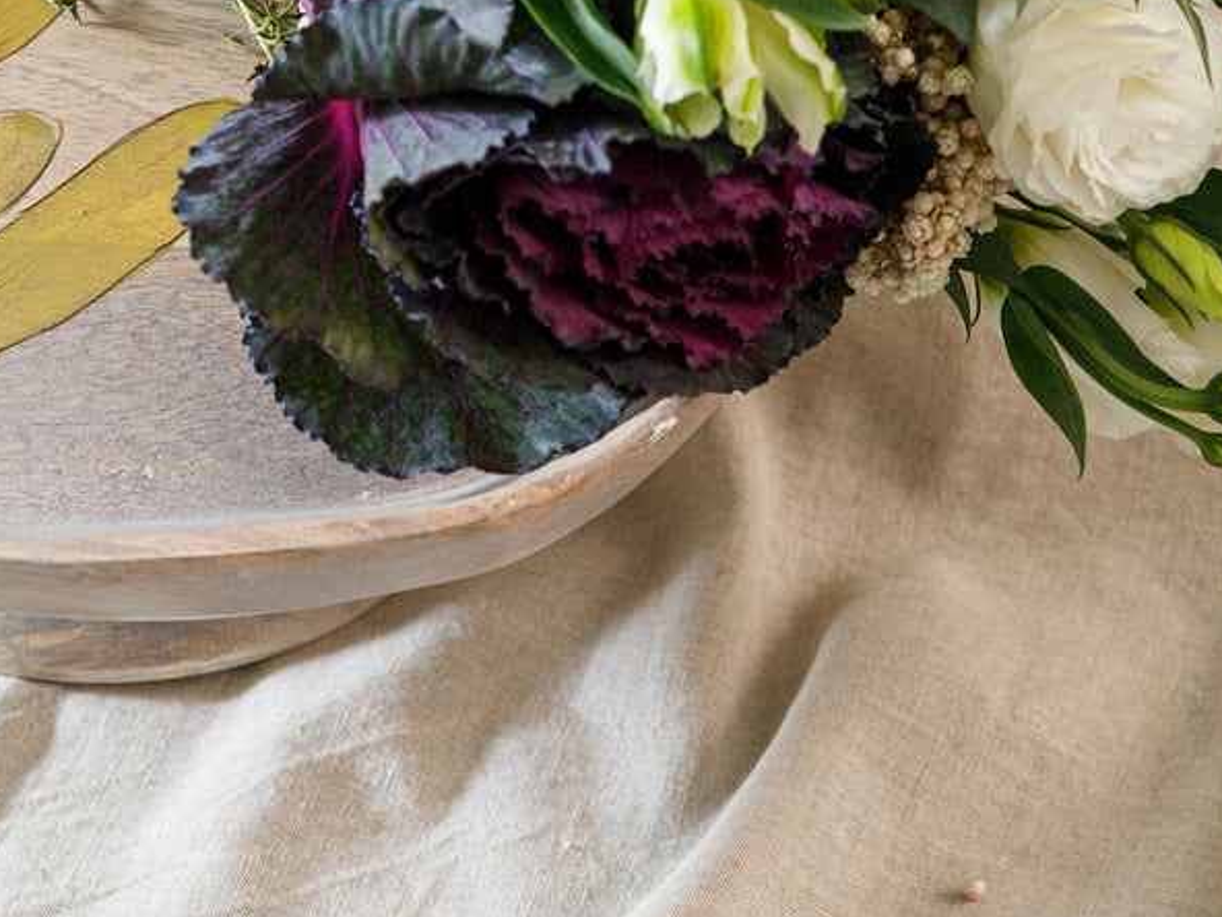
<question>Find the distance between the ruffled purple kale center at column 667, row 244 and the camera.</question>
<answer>roughly 47.5 cm</answer>
